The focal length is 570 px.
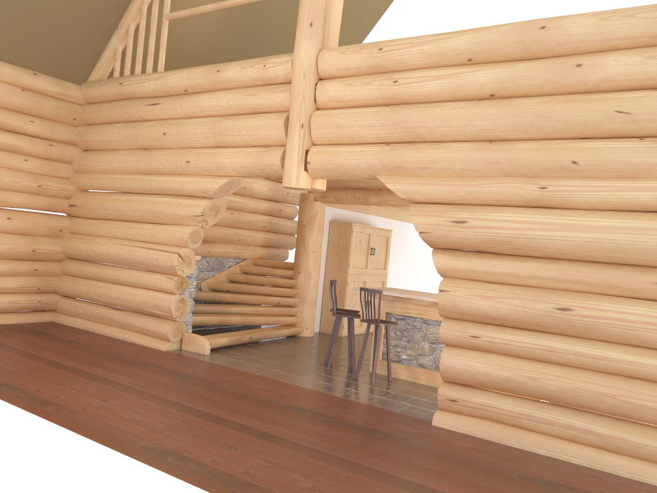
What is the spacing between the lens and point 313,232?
11.6 meters

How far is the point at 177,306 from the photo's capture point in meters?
8.86

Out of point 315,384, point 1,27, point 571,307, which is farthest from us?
point 1,27

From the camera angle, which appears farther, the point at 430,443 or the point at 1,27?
the point at 1,27

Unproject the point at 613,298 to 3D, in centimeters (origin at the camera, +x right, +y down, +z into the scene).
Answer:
(276, 51, 551)

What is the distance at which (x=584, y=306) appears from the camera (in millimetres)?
5565

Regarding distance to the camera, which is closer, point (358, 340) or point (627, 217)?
point (627, 217)

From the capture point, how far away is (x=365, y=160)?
23.1 ft

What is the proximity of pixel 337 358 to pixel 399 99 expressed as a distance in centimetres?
454

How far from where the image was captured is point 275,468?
4.64 m

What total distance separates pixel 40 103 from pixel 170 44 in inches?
107

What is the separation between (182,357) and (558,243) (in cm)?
555

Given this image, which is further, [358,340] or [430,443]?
[358,340]

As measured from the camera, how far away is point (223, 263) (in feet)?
38.0

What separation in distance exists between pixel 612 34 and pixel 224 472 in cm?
543

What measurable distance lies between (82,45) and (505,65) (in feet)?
24.7

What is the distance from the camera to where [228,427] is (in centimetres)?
556

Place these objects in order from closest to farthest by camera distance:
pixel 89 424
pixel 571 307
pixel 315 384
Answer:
1. pixel 89 424
2. pixel 571 307
3. pixel 315 384

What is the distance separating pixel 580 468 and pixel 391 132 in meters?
4.13

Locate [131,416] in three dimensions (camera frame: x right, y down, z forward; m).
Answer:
(-1.94, 1.67, 5.61)

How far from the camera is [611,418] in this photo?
5489 millimetres

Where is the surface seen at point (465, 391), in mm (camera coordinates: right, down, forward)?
(1497, 1588, 6218)

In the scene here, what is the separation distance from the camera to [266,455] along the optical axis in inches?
194
